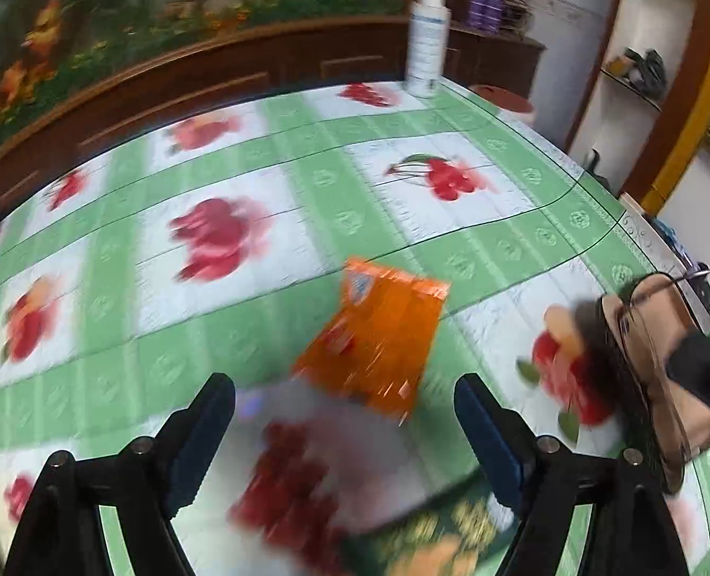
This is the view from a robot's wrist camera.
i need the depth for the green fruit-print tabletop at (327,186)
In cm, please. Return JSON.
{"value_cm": 26.6}
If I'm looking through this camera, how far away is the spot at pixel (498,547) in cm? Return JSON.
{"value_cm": 12.0}
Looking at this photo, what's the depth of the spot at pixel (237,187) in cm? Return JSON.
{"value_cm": 26.5}
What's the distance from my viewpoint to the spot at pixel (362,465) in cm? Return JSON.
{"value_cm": 14.9}
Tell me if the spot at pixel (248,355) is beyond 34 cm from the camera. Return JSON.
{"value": false}
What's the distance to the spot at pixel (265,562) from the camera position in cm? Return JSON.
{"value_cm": 11.6}
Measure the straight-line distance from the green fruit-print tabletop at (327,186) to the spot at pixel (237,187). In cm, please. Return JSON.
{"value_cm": 8.0}
